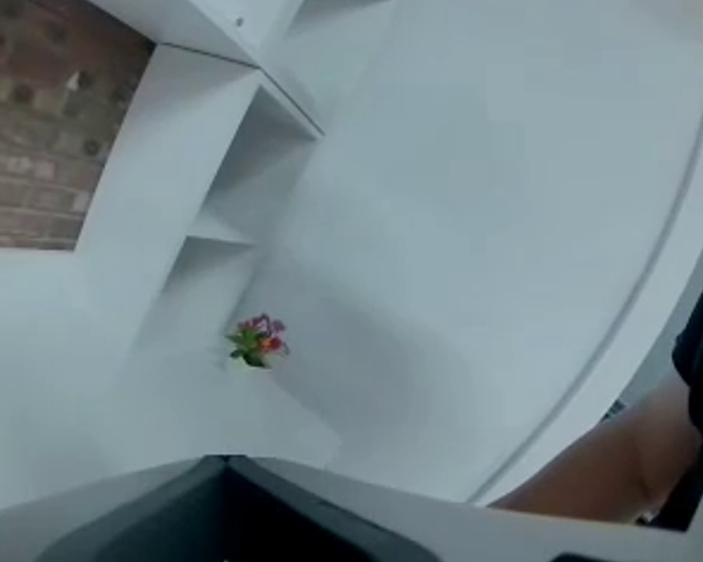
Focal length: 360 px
The estimated distance from the surface at (x=365, y=113) to the surface at (x=179, y=313) is 68.6 cm.
Looking through the camera, the surface at (x=179, y=313) is about 78.7 cm away.
The range from the camera to the surface at (x=365, y=113) is 88.5 cm.
Out of the surface at (x=363, y=339) and the surface at (x=134, y=3), the one further from the camera is the surface at (x=363, y=339).
